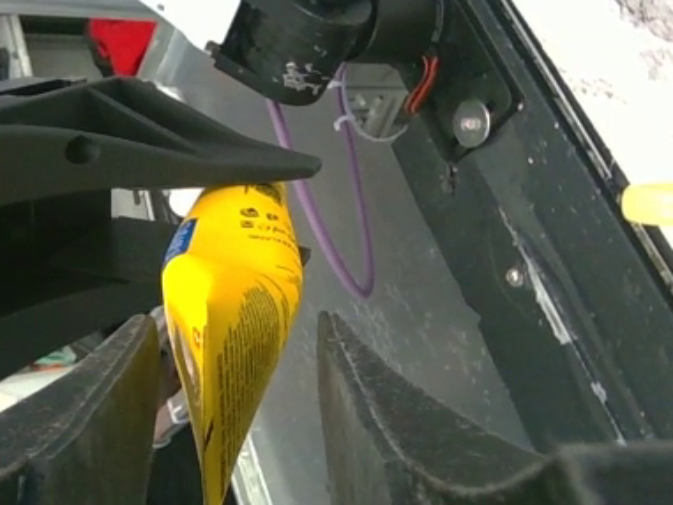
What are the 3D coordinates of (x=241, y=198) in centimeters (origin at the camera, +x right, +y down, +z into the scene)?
(-2.8, -1.6, 20.3)

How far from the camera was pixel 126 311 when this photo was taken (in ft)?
0.690

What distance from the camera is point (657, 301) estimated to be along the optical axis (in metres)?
0.377

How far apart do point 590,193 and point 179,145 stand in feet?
0.877

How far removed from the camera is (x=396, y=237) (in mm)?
530

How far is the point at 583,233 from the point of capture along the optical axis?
405 mm

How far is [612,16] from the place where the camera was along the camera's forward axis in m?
0.375

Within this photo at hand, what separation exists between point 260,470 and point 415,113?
450 mm

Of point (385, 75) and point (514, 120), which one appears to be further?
point (385, 75)

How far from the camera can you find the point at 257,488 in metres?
0.767

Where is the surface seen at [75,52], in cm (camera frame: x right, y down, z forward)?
(-90.4, -69.4, 229.3)

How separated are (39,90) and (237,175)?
0.070m

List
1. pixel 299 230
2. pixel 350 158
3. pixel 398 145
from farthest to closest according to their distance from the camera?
pixel 299 230 > pixel 350 158 > pixel 398 145

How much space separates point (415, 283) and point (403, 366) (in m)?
0.069

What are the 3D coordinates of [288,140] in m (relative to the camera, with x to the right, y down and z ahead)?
(-0.044, -0.101, 0.621)

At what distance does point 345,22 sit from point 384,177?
0.167m

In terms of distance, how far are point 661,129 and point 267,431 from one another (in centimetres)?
51.5

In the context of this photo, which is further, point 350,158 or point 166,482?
point 166,482

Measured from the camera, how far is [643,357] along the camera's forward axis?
38.6 cm

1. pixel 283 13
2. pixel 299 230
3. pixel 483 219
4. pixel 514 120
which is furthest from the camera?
pixel 299 230

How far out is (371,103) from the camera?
21.06 inches

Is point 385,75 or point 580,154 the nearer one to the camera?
point 580,154

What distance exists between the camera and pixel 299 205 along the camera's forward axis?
0.634m
